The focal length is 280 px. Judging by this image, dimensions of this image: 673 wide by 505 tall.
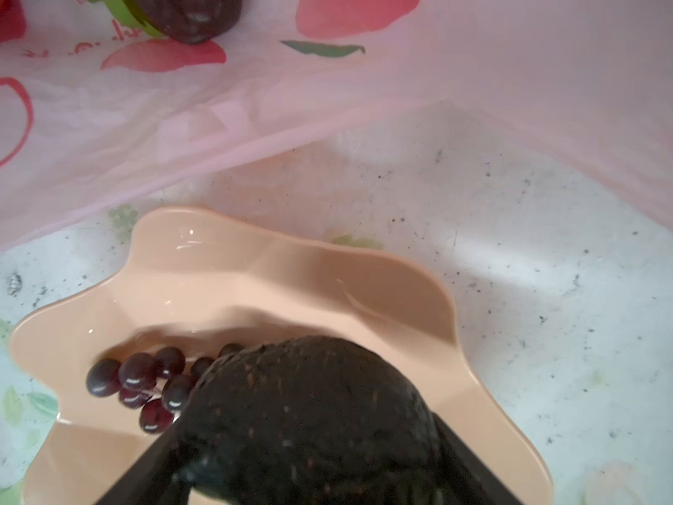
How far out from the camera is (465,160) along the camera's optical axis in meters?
0.16

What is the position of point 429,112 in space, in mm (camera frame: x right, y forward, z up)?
(47, 157, 68)

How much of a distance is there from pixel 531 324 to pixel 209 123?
21.6 centimetres

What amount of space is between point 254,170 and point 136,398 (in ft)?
0.45

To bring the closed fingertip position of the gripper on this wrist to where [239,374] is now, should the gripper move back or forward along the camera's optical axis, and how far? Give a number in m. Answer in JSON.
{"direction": "back", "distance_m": 0.019}

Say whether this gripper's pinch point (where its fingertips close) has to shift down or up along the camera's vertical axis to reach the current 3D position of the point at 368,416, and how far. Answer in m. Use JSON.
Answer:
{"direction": "up", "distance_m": 0.019}

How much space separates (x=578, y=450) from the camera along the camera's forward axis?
189mm

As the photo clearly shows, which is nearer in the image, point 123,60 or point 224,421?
point 224,421

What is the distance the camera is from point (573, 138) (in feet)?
0.52

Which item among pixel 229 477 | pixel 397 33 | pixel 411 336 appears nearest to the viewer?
pixel 229 477

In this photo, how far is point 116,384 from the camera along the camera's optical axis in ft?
0.45

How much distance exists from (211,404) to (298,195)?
0.12 m

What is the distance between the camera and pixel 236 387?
0.07m

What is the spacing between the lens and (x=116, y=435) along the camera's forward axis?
0.523 ft

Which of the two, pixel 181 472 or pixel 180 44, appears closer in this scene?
pixel 181 472

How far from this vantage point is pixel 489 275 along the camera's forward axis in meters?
0.17

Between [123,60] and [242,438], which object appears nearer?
[242,438]

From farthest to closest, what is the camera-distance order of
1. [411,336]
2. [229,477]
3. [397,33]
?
1. [397,33]
2. [411,336]
3. [229,477]

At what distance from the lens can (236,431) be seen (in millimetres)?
62

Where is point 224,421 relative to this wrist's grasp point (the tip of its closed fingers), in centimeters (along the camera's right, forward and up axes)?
(-1.6, -2.7, 1.7)

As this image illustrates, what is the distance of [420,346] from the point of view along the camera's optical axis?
0.13 m

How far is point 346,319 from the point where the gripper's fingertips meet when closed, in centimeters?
6.1

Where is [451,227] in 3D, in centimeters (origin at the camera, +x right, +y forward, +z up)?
(6.3, 16.7, 1.3)

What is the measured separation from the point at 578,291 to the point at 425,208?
95 mm

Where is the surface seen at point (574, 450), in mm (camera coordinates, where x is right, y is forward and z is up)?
(149, 189, -117)

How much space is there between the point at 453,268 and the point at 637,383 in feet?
0.41

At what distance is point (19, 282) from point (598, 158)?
36.5 cm
